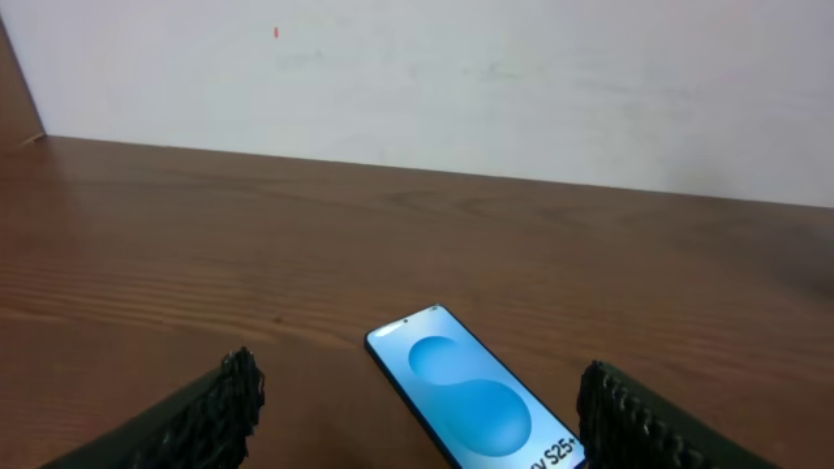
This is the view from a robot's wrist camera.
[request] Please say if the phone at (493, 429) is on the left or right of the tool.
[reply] right
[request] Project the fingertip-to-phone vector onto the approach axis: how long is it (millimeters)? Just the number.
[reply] 110
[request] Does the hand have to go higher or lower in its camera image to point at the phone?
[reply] down
